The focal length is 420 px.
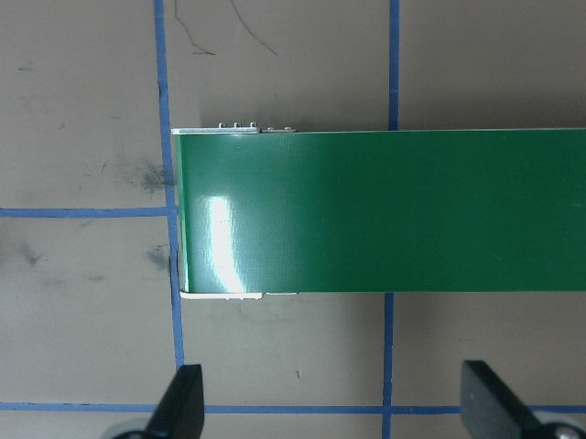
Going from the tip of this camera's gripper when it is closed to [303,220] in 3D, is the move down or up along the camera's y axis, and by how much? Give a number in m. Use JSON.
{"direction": "up", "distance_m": 0.057}

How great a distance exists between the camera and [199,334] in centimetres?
48.9

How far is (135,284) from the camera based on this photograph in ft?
1.585

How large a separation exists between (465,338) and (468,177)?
0.201 meters

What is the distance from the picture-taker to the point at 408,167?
1.262 ft

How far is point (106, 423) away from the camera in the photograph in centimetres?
51.1

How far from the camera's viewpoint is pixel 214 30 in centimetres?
43.9

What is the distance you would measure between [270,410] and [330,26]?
0.434 metres

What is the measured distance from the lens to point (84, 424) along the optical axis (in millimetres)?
512

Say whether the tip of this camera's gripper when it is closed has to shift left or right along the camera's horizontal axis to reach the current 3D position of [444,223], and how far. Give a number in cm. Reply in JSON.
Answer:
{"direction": "right", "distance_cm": 12.4}

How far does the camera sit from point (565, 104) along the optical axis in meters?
0.437

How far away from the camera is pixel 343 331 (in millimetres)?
483

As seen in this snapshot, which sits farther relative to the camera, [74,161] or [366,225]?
[74,161]

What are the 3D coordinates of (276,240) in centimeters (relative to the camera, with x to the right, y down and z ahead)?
(-2.0, 2.1, 39.8)

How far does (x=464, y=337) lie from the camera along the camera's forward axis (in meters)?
0.479

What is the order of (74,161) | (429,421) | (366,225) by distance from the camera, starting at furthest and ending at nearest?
(429,421)
(74,161)
(366,225)

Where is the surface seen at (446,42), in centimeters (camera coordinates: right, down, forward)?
(15.3, -18.1, 43.3)

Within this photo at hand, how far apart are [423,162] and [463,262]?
101 mm

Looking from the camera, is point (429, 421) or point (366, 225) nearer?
point (366, 225)

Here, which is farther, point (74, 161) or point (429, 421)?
point (429, 421)

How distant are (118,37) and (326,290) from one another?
0.339 m

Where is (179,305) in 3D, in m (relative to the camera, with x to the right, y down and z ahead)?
(-0.134, 0.099, 0.485)

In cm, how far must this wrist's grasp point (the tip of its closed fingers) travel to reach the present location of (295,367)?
35.0

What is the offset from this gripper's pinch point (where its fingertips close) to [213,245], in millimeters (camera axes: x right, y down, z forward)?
(-90, -33, 239)

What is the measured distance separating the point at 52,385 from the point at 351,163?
44.1 cm

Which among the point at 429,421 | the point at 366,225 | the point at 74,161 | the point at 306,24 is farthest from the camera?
the point at 429,421

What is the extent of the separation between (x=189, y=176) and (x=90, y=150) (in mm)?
149
